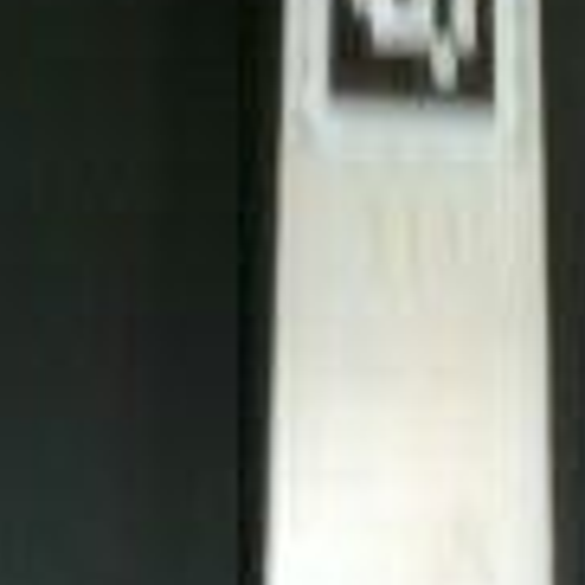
Input: Let me know the depth of the surface at 176,491. (in centimeters)
Output: ~13.9 cm
Input: Let me know the depth of the surface at 41,157. (in centimeters)
Output: ~14.6 cm
Input: Let me know the depth of the surface at 99,48. (in centimeters)
Output: ~14.8 cm
Input: Let me know the depth of the surface at 575,543. (in centimeters)
Output: ~13.5 cm
Input: Let me know the depth of the surface at 61,517. (in centimeters)
Output: ~14.0 cm
Input: Let me know the depth of the surface at 504,356. (in centimeters)
Output: ~10.8 cm
Input: How much distance separates the camera from the surface at 318,41 in centimeters?
Output: ~11.5 cm
Input: Between the surface at 41,157 and the surface at 504,356, how far is it in centimeters?
Output: ~7.0 cm
